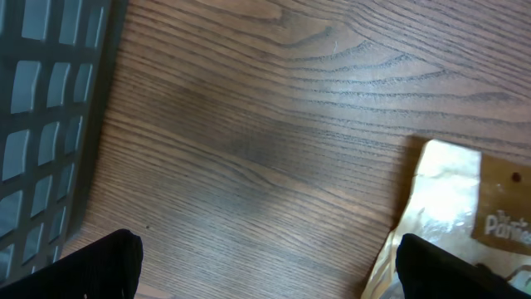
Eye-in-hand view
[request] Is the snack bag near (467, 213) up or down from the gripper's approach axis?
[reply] It's down.
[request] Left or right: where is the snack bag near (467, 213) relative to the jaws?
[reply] Right.
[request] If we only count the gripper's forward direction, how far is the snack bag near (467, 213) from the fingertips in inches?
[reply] Estimated 4.0 inches.
